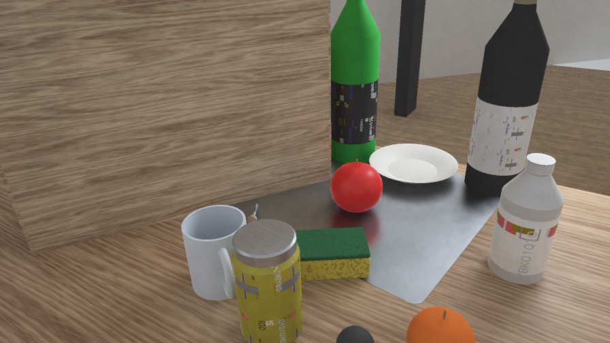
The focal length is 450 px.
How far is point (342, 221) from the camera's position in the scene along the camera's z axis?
0.690 meters

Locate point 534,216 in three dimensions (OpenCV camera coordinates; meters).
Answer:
(0.262, 0.052, 0.512)

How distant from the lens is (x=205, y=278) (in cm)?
53.6

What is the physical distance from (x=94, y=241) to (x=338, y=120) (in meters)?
0.453

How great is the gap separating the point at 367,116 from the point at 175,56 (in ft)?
1.187

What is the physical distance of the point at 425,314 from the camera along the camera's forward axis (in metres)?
0.446

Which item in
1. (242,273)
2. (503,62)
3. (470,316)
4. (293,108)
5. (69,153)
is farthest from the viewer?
(293,108)

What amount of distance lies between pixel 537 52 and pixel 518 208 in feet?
0.818

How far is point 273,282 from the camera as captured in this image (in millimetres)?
434

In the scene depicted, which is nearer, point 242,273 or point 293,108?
point 242,273

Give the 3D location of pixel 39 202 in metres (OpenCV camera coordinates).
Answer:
(-0.363, 0.042, 0.614)

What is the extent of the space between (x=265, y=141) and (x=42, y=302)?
373 mm

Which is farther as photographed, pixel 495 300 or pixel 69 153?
pixel 69 153

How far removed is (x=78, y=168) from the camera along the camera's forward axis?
2.023ft

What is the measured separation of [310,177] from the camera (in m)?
0.788

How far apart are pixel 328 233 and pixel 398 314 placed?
0.137 meters

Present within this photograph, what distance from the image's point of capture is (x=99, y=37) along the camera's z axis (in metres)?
0.560

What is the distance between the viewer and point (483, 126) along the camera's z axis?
70.4 centimetres

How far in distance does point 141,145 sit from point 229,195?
16.4 centimetres

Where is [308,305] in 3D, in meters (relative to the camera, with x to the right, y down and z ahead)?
(0.004, 0.160, 0.539)

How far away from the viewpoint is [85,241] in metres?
0.665

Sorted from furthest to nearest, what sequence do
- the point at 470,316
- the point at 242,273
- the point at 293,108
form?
the point at 293,108
the point at 470,316
the point at 242,273

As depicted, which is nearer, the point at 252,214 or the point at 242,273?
the point at 242,273
